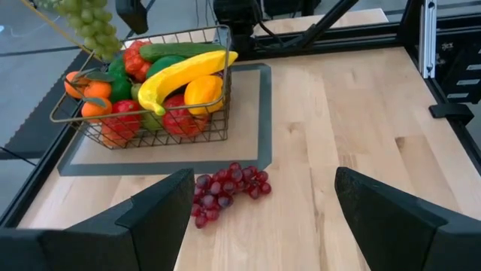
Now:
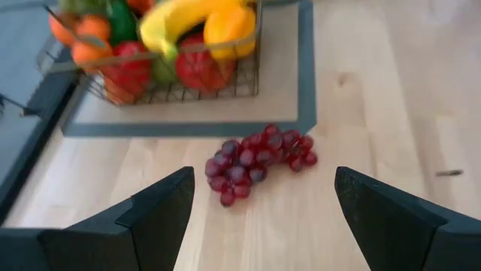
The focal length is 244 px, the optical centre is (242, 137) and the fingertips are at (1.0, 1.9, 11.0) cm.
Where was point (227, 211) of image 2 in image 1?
[200, 231]
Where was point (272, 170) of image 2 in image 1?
[236, 198]
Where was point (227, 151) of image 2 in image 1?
[200, 184]
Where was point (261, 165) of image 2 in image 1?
[227, 194]
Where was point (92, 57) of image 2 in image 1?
[96, 113]
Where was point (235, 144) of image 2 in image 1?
[207, 177]
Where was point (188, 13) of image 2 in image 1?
[174, 80]
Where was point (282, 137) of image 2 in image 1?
[242, 172]
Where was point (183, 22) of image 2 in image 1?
[170, 88]
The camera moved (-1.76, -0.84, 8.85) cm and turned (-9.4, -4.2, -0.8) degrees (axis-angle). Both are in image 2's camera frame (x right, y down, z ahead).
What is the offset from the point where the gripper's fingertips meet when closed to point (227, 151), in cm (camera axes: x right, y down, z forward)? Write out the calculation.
Same point in image 1: (200, 184)
Lens distortion: small
Without the rotation = (200, 184) rotated by (9.4, 4.2, 0.8) degrees = (218, 143)
Disparity in x = 218 - 227 = -9 px, too small to triangulate
Depth ≈ 27.1 cm
Right of the camera = (x - centre x) × depth / focal length = (227 - 242) × 27.1 / 244 = -1.7 cm
Down from the camera = (y - centre y) × depth / focal length = (151 - 137) × 27.1 / 244 = 1.6 cm
From the fingertips = (right, down, depth) - fingertips = (-1.7, 1.6, 27.1) - (1.0, 1.9, 11.0) = (-2.7, -0.3, 16.1) cm
Would the fingertips close on that exact spot? no
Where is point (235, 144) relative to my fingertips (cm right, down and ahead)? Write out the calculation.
Same point in image 1: (207, 177)
Lens distortion: small
Without the rotation = (207, 177) rotated by (9.4, 4.2, 0.8) degrees = (225, 136)
Disparity in x = 225 - 235 = -10 px
Pixels from centre = 225 - 242 = -17 px
Depth = (focal length × move right - pixels from centre × move ahead) / disparity = (244 × (-1.76) - (-17) × 8.85) / (-10) = (-429.44 - (-150.45)) / (-10) = -278.99 / (-10) = 27.9 cm
Right of the camera = (x - centre x) × depth / focal length = (235 - 242) × 27.9 / 244 = -0.8 cm
Down from the camera = (y - centre y) × depth / focal length = (144 - 137) × 27.9 / 244 = 0.8 cm
From the fingertips = (right, down, depth) - fingertips = (-0.8, 0.8, 27.9) - (1.0, 1.9, 11.0) = (-1.8, -1.1, 16.9) cm
Would the fingertips close on that exact spot? no
